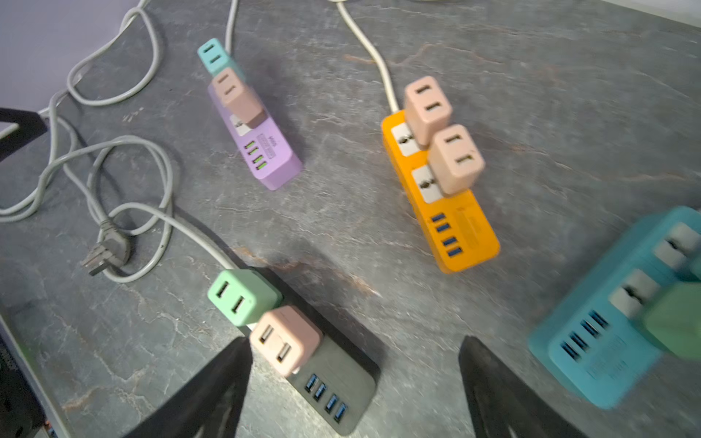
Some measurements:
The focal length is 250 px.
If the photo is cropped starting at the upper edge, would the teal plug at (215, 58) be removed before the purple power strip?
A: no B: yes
B
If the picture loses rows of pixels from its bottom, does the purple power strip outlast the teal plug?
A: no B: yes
A
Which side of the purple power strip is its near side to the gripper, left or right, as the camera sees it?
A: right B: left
A
